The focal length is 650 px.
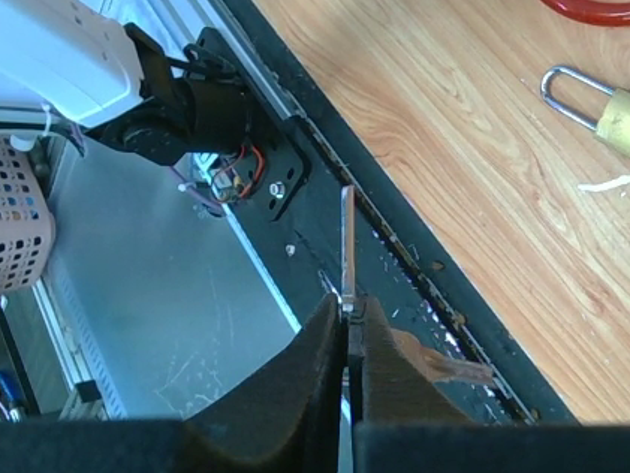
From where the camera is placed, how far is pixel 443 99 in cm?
42.4

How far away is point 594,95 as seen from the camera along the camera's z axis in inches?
13.56

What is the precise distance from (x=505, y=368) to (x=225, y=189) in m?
0.31

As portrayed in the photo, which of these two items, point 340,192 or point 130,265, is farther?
point 130,265

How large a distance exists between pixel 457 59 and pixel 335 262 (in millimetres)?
184

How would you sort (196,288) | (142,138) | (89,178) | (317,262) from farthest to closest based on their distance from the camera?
1. (89,178)
2. (196,288)
3. (317,262)
4. (142,138)

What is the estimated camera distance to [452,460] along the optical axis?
0.03m

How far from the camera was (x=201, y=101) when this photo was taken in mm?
528

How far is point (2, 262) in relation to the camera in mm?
894

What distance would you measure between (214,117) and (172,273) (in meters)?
0.23

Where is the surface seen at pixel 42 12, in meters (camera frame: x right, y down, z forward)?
(-0.150, -0.125, 0.371)

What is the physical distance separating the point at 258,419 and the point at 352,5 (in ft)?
1.48

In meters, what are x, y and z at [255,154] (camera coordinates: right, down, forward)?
(-0.051, -0.071, 0.568)

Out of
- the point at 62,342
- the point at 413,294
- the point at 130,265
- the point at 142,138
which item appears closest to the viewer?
the point at 413,294

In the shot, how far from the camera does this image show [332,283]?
1.684ft

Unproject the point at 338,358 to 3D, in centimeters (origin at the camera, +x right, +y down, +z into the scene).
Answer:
(0.4, 2.0, 10.7)

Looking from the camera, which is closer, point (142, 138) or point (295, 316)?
point (142, 138)

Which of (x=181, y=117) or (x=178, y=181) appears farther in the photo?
(x=178, y=181)

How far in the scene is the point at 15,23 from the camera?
36.3 cm

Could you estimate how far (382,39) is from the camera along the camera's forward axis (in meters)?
0.46

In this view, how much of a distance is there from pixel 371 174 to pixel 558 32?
0.18m

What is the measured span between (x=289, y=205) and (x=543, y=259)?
0.24 meters

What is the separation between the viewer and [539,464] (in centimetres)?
3.2
